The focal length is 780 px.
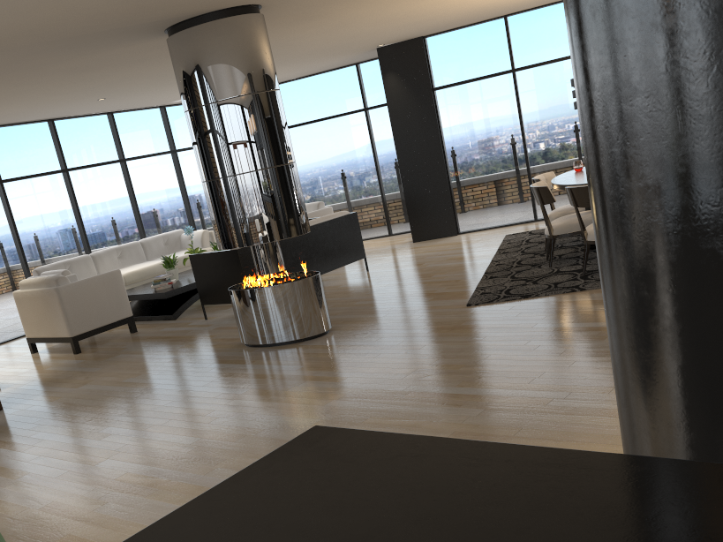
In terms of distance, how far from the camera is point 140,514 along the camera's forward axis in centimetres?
372

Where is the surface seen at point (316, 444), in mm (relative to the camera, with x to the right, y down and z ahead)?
(-71, 274, 1212)

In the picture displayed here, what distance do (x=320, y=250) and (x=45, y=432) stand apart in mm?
4249

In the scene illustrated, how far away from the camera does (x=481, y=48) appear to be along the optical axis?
35.3ft

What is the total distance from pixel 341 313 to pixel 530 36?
520 centimetres

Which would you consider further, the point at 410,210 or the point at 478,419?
the point at 410,210

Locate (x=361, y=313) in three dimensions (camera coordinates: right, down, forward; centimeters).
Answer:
(0, 40, 732)

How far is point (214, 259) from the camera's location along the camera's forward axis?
8335 millimetres

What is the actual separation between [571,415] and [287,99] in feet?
32.5

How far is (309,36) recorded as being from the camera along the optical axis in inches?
340

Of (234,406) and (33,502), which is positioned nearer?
(33,502)

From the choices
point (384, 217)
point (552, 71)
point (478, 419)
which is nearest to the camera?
point (478, 419)

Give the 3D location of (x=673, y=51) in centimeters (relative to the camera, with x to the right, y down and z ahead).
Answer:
(66, -46, 172)

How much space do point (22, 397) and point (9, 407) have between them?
26cm

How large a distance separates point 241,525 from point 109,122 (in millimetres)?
11512

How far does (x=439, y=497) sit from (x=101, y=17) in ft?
17.8

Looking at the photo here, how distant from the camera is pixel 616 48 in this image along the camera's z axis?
5.88 feet

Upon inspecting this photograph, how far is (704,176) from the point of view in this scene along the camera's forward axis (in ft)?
5.74

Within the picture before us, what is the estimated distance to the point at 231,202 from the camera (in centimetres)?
653

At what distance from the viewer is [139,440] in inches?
192

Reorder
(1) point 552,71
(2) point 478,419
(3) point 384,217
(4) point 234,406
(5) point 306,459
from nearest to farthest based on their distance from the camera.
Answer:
(5) point 306,459
(2) point 478,419
(4) point 234,406
(1) point 552,71
(3) point 384,217

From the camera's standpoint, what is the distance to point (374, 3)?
7531 mm

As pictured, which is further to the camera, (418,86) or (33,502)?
(418,86)
